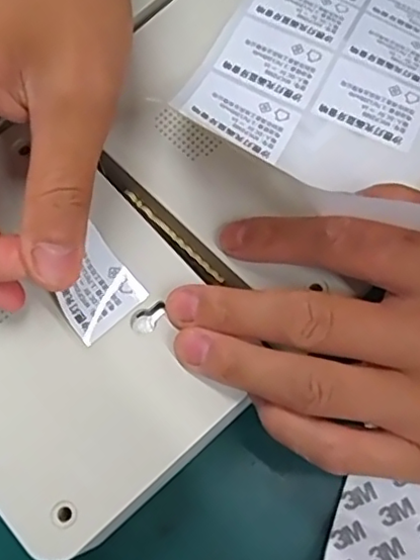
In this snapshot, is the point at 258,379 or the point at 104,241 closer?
the point at 258,379

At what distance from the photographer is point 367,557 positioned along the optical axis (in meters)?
0.236

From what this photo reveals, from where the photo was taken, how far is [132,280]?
22.2 cm

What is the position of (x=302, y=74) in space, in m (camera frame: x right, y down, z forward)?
(0.037, -0.082, 0.244)

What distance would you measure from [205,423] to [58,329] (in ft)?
0.206

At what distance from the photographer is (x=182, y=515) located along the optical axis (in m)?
0.249

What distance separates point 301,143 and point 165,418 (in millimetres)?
116

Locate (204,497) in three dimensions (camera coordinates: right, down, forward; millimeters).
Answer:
(-2, 90, 251)

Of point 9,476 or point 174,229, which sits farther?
point 174,229

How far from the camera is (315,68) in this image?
0.245m

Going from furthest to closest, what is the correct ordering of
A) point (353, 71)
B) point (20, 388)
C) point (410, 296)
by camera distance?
point (353, 71) → point (20, 388) → point (410, 296)

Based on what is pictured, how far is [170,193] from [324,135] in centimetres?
6.4

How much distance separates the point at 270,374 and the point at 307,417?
1.7 centimetres

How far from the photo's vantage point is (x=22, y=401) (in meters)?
0.213

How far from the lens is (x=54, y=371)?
21.6 centimetres

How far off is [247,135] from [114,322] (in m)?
0.087

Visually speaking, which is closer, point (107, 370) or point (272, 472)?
point (107, 370)

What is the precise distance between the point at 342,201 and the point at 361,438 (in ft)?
0.268

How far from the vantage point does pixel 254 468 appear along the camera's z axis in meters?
0.254

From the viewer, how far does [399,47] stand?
25.4 cm

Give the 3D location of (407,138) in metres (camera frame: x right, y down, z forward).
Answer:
(0.076, -0.054, 0.236)

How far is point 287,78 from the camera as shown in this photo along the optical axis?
0.799 ft

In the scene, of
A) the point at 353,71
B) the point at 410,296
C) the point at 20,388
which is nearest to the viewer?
the point at 410,296
